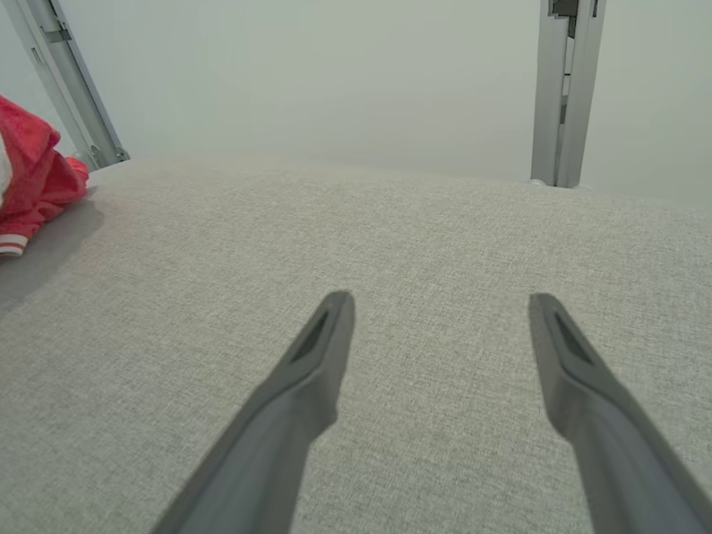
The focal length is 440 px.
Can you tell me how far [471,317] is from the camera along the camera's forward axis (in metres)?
0.235

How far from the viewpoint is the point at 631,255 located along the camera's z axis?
0.257 meters

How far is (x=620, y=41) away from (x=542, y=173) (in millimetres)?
203

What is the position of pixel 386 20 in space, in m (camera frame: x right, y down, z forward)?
(0.046, -0.363, 0.650)

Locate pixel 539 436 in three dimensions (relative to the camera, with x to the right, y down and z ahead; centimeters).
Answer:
(7.5, 7.0, 17.3)

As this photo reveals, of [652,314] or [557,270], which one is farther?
[557,270]

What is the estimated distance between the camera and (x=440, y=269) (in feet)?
0.906

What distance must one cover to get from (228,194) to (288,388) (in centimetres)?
37.7

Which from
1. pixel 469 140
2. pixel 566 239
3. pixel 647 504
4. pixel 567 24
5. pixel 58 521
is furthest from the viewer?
pixel 469 140

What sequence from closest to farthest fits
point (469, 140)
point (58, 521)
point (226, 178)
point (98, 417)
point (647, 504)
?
point (647, 504), point (58, 521), point (98, 417), point (226, 178), point (469, 140)

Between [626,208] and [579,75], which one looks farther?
[579,75]

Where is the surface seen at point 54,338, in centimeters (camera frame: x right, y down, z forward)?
(-18.2, 4.4, 29.5)

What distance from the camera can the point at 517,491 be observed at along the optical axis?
159mm

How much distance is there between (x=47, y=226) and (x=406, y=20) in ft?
1.680

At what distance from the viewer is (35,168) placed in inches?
14.68

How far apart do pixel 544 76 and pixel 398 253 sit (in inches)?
17.30

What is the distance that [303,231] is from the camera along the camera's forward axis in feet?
1.134

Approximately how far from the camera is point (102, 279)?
340 mm

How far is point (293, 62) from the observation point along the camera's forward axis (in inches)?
30.39

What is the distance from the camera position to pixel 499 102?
62.5 centimetres

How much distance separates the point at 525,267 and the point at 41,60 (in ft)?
3.776

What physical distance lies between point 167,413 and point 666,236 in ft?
1.045

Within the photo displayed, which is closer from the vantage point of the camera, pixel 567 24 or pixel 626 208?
pixel 626 208
